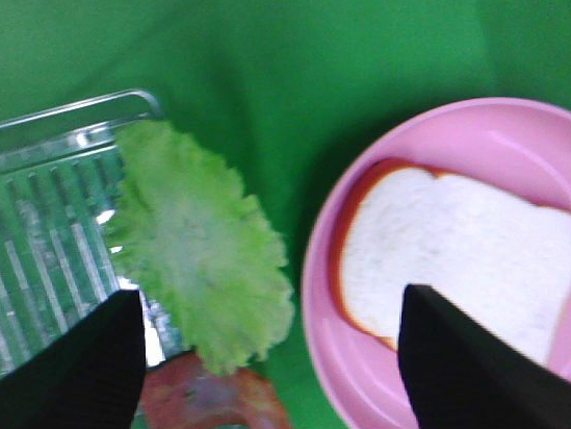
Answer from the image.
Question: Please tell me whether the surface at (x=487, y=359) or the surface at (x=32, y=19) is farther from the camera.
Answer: surface at (x=32, y=19)

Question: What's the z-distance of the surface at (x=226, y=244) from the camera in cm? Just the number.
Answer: 20.6

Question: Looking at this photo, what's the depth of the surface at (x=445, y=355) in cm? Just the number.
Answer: 9.7

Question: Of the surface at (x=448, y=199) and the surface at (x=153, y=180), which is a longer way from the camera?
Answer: surface at (x=448, y=199)

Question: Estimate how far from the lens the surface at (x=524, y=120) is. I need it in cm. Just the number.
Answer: 27.5

